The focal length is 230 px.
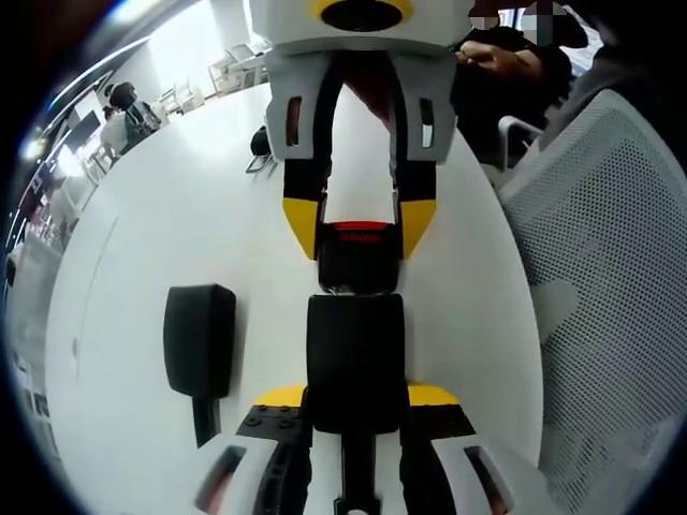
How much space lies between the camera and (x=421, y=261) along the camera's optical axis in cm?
15.3

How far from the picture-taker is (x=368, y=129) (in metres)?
0.226

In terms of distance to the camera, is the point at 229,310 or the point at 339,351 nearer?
the point at 339,351

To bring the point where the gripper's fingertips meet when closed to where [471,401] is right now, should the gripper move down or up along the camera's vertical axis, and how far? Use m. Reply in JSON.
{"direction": "down", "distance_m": 0.023}

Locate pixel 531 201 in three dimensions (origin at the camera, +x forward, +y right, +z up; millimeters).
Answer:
(153, 165, 65)

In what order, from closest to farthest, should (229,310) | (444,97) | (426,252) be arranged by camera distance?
(444,97)
(229,310)
(426,252)

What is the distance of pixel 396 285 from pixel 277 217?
0.109m

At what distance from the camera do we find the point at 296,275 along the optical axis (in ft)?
0.499

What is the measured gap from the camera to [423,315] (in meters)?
0.137

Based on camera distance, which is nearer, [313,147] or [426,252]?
[313,147]

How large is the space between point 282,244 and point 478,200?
0.173 m

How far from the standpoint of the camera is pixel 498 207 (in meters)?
0.173

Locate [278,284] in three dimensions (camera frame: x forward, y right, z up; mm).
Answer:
(150, -50, -9)

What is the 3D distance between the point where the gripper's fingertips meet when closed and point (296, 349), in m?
0.042

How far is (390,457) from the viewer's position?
101 mm

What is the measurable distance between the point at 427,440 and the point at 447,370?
3.01 inches

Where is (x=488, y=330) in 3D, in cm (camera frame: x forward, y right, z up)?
(13.0, 9.2, -4.0)

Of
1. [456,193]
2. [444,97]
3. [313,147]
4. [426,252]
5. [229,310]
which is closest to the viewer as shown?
[444,97]

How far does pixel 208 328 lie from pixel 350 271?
91 mm

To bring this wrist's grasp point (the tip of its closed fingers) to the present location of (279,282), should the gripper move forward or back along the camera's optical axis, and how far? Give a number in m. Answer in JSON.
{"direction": "forward", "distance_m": 0.035}

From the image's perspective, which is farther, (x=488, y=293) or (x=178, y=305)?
(x=488, y=293)

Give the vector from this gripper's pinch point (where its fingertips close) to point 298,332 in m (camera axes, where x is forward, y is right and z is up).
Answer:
(0.020, -0.037, 0.021)

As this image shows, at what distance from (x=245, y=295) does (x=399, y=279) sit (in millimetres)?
107

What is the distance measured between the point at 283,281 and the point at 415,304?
0.089 meters

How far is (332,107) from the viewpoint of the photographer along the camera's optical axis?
0.332 feet

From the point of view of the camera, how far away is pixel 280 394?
85 mm

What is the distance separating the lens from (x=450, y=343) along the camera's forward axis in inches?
5.07
